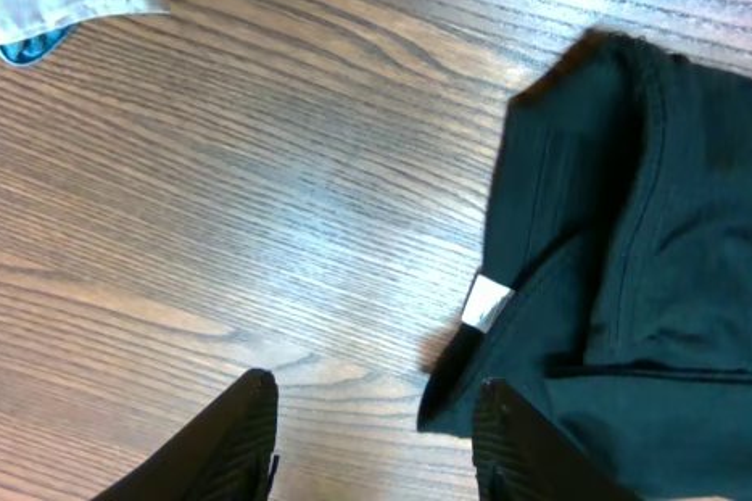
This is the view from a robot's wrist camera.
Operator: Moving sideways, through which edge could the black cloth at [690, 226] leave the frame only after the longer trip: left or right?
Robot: left
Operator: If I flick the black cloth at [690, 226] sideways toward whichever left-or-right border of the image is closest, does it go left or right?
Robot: right
